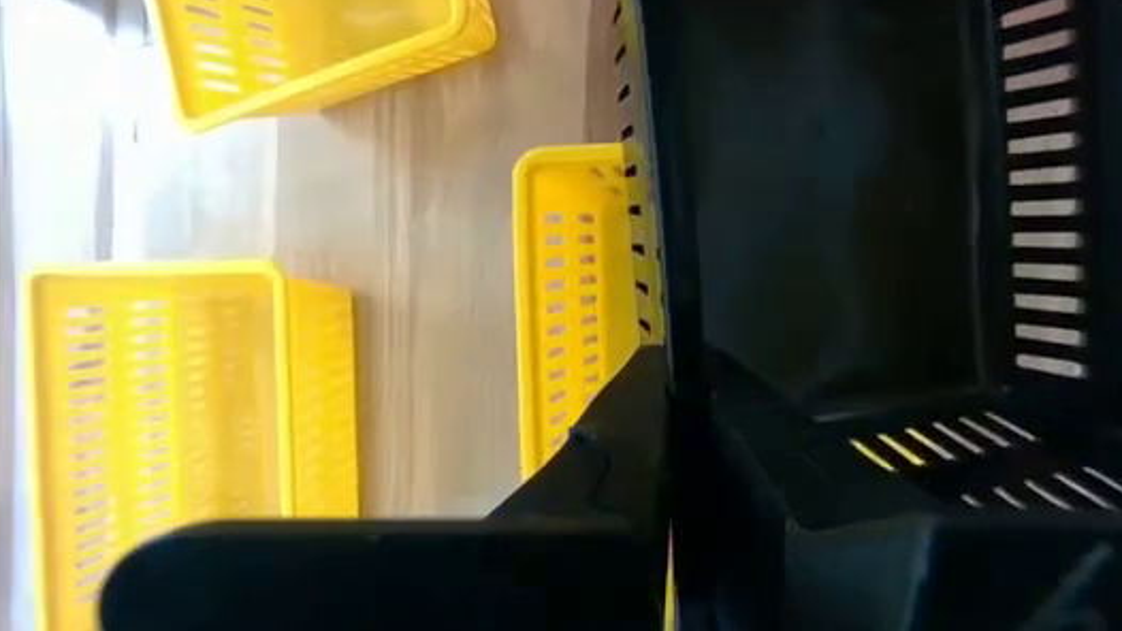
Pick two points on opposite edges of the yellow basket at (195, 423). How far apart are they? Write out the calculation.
Real size ≈ 11.6 cm
Edge pixels: (32, 451), (354, 442)
Apparent size = √((354 − 32)² + (451 − 442)²) = 322 px
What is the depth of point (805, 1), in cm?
18.1
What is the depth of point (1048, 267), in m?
0.186
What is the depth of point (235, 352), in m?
0.297
